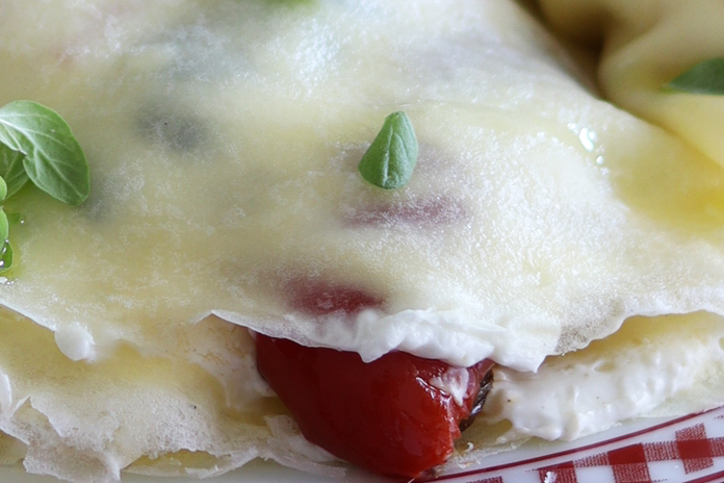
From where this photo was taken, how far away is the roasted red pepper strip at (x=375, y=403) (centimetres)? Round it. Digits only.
39
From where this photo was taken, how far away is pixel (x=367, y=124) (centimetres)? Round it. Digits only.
41
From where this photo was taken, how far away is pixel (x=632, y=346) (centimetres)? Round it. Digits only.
40
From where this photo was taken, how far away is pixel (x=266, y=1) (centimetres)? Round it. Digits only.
42
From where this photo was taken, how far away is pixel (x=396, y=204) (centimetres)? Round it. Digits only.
40
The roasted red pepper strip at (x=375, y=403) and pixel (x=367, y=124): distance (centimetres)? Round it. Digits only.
3
